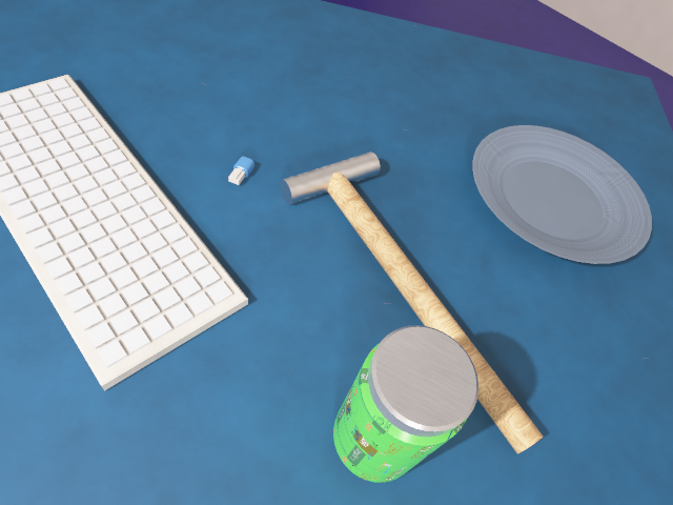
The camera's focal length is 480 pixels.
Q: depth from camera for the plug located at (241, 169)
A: The distance from the camera to the plug located at (241, 169) comes out to 50.6 cm.
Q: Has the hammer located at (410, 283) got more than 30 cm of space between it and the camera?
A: yes
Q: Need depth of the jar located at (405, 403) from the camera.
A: From the lens, the jar located at (405, 403) is about 26.1 cm away.
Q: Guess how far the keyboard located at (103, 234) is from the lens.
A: The keyboard located at (103, 234) has a depth from the camera of 42.9 cm.
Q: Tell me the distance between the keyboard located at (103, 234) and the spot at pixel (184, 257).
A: distance from the keyboard located at (103, 234) to the spot at pixel (184, 257) is roughly 7.4 cm
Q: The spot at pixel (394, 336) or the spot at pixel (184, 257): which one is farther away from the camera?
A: Between the spot at pixel (394, 336) and the spot at pixel (184, 257), the more distant from the lens is the spot at pixel (184, 257).
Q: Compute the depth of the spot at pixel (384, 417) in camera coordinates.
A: The distance from the camera to the spot at pixel (384, 417) is 26.8 cm.
